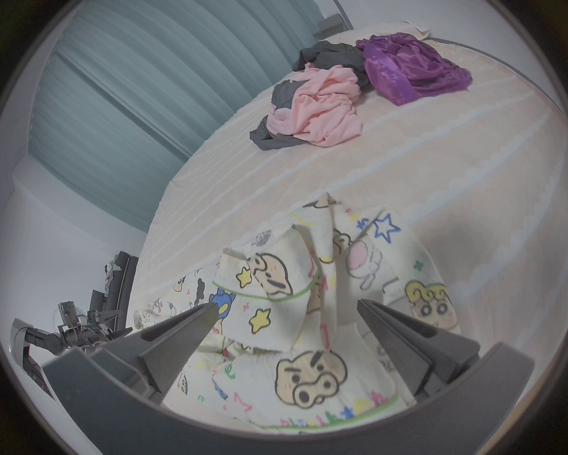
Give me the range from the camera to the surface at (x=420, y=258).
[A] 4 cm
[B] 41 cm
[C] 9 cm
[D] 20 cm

C

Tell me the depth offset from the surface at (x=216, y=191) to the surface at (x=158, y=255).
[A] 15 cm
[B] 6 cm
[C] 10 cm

C

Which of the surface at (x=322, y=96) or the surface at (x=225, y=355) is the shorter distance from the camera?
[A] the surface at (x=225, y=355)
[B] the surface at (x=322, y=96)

A

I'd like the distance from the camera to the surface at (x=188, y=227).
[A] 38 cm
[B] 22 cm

A

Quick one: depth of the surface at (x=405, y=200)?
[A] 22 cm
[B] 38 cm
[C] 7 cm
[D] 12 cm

D

